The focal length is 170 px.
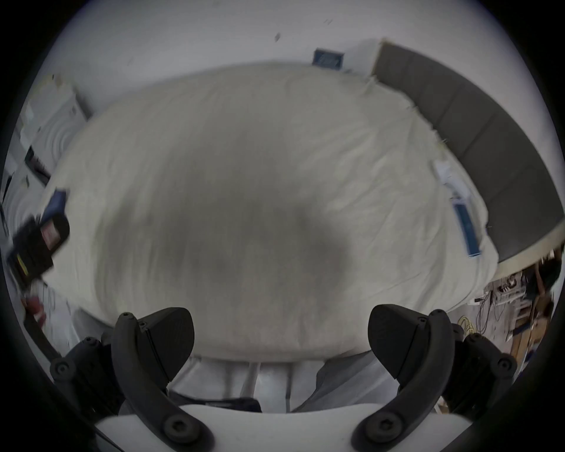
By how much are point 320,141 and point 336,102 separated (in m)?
0.213

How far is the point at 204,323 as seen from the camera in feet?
0.553

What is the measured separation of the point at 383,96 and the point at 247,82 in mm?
516

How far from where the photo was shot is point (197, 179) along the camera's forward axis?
9.01 inches

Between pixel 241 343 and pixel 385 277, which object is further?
pixel 385 277

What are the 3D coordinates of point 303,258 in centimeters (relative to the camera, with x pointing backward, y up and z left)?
(-20.4, -4.0, -2.6)

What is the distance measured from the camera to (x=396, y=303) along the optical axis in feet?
0.608

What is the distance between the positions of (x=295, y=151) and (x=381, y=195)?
0.530ft

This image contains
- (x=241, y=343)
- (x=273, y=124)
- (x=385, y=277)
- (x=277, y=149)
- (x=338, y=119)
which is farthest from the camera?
(x=338, y=119)

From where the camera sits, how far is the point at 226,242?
0.204m

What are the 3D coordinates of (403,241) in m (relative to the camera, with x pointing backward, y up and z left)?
(-0.214, -0.023, -0.185)

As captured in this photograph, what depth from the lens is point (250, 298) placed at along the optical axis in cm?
18.4

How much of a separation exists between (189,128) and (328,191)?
30.9cm

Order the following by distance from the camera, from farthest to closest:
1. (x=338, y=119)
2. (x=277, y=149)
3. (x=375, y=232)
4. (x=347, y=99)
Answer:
(x=347, y=99)
(x=338, y=119)
(x=277, y=149)
(x=375, y=232)

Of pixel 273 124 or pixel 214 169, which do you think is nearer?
pixel 214 169

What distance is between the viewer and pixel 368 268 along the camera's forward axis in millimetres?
201

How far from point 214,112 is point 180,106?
0.454 feet

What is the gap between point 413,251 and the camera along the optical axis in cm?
20.8

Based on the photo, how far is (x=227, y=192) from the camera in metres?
0.225

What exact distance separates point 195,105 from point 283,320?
50.7cm

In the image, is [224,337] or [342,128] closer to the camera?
[224,337]

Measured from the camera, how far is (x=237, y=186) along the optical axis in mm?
231

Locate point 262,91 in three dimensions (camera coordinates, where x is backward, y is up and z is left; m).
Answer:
(-0.363, 0.374, 0.055)
